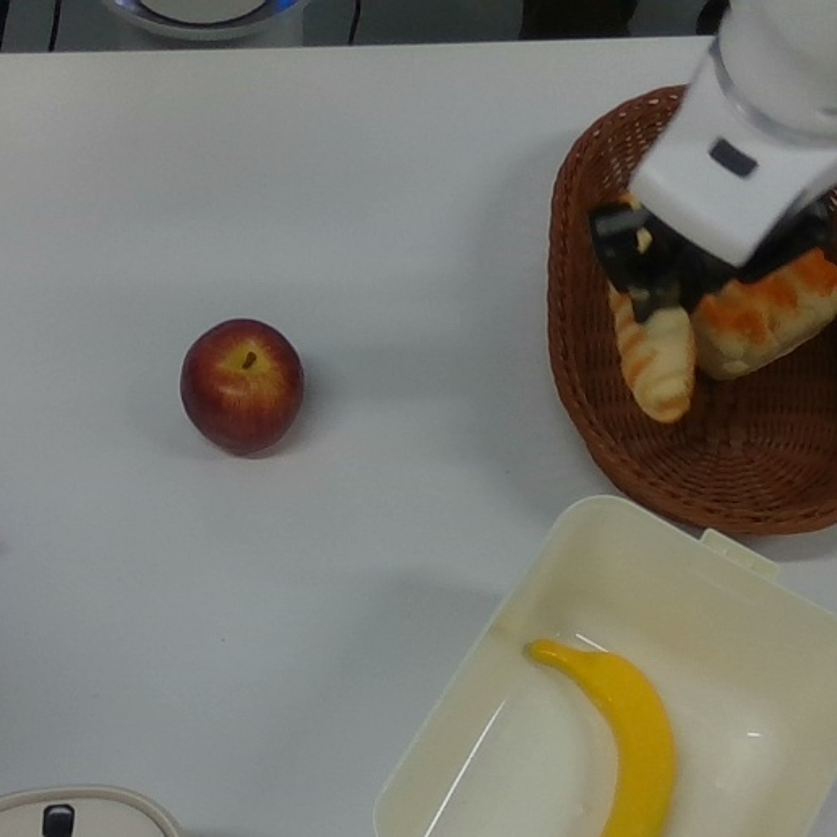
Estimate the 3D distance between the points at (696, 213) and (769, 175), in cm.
3.5
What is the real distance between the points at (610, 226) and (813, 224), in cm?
11.1
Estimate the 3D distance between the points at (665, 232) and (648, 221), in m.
0.012
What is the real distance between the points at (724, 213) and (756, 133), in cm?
3.8
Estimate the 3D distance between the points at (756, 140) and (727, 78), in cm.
3.0
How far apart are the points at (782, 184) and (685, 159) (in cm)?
4.3
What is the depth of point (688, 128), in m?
0.641
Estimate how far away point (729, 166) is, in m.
0.638
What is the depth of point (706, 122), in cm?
64.0
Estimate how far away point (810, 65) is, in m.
0.589
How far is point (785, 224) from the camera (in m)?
0.710
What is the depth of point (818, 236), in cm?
77.2
